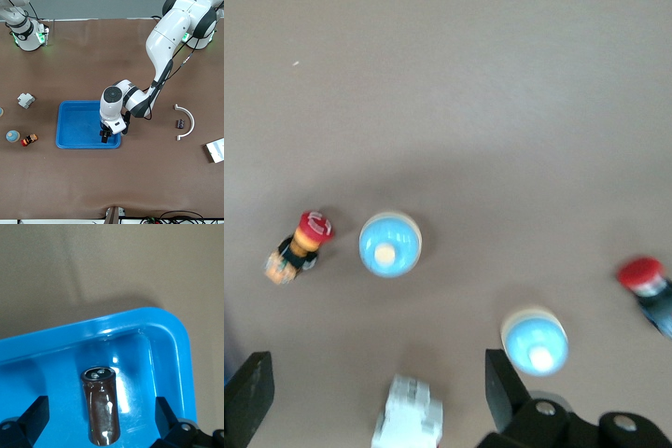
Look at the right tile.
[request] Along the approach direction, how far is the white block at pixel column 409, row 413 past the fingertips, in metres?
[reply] roughly 0.206 metres
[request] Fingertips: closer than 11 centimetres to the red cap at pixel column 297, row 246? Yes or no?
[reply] no
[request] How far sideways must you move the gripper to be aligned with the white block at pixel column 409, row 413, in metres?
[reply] right: 0.020 metres
